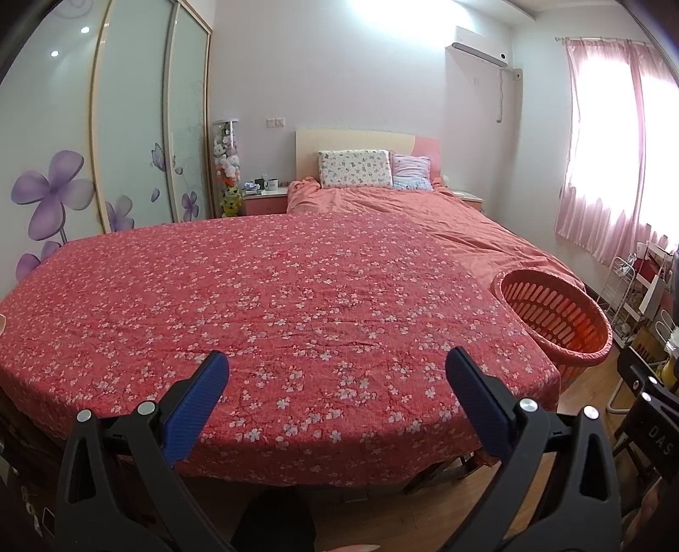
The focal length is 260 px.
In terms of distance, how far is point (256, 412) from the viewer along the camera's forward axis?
0.188 m

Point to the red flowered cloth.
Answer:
(276, 305)

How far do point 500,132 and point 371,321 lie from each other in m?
3.421

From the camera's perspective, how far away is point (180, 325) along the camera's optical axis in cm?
27.1

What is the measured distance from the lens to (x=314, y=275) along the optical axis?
0.387m

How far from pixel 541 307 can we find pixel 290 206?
175.3 centimetres

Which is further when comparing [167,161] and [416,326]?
[167,161]

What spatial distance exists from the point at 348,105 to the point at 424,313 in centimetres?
251.0

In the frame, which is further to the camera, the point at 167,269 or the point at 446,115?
the point at 446,115

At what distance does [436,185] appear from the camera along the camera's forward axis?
241.5 cm

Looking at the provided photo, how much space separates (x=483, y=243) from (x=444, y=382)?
4.095 ft

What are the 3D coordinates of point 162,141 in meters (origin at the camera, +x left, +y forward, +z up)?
(1.200, 1.313, 0.928)

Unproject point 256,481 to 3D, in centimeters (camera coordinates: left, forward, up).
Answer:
(7.8, 18.5, -19.4)

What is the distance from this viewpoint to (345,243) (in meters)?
0.497

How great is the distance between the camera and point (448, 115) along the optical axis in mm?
2281

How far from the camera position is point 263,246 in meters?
0.477

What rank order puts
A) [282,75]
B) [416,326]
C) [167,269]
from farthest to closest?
[282,75] → [167,269] → [416,326]

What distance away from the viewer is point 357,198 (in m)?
1.881

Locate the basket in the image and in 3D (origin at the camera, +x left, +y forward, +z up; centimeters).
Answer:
[556, 314], at (-49.1, 43.4, -8.4)
